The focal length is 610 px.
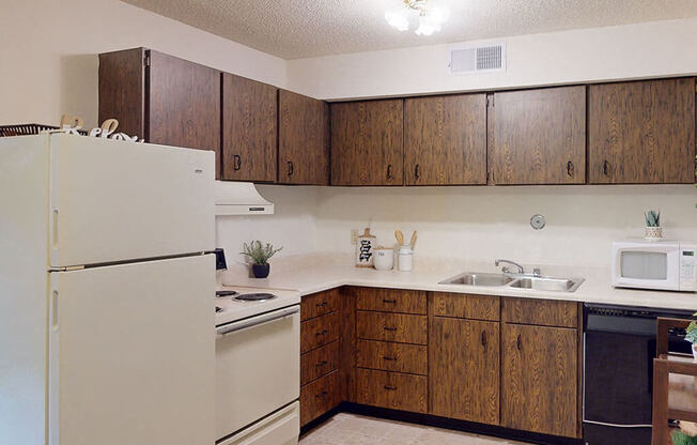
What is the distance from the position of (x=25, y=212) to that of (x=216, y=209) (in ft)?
3.61

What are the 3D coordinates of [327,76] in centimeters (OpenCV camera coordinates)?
(-15, -104, 434)

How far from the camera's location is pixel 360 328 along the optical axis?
156 inches

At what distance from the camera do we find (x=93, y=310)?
6.64ft

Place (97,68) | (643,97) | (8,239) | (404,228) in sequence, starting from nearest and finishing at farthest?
(8,239) < (97,68) < (643,97) < (404,228)

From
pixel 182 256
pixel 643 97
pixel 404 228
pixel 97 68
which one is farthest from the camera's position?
pixel 404 228

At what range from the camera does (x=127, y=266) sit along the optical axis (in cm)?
216

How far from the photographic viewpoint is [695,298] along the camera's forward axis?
10.6 ft

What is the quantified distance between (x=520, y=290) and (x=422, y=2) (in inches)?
66.1

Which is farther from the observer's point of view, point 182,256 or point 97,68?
point 97,68

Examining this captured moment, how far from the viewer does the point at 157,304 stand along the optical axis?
227 cm

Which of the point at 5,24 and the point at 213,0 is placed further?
the point at 213,0

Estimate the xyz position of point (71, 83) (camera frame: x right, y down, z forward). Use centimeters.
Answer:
(-131, -66, 288)

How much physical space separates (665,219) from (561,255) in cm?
65

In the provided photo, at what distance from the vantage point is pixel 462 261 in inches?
171

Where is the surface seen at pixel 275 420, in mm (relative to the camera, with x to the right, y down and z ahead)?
(-381, 1032, 3162)

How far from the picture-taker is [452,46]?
398cm

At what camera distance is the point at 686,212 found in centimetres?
372

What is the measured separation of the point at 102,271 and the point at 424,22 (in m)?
1.90

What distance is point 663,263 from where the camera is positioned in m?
3.41

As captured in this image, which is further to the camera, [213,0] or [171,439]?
[213,0]

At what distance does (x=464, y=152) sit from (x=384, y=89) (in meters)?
0.71

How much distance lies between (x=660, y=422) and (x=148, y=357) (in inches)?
66.1
